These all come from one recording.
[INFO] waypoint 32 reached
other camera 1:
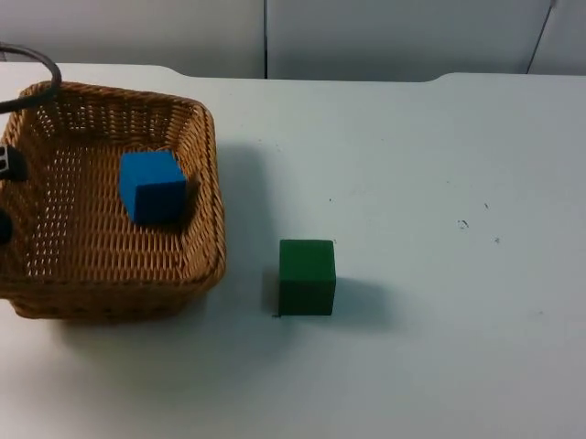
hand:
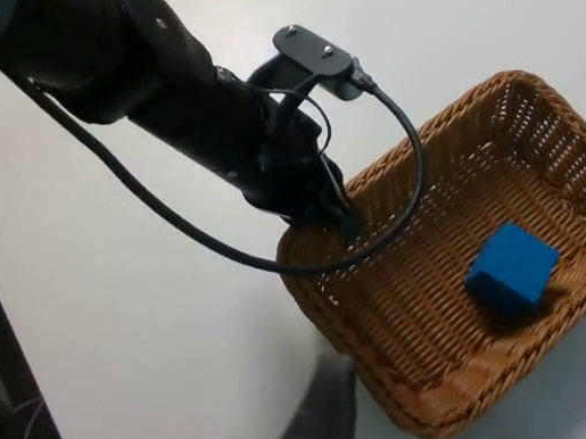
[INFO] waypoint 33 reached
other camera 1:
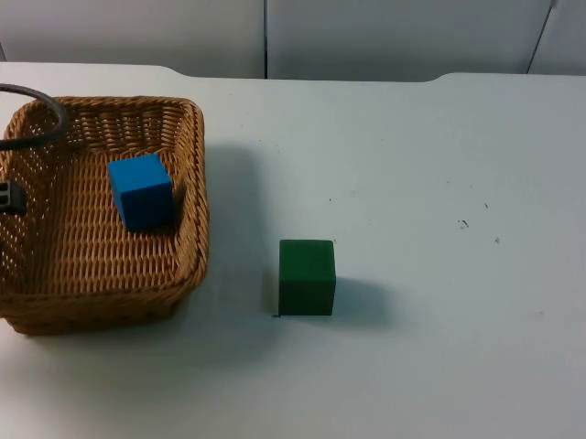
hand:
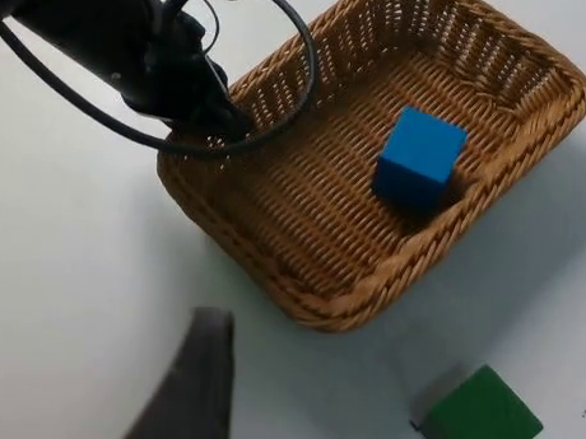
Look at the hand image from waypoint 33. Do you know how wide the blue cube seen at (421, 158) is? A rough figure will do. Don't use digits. five centimetres
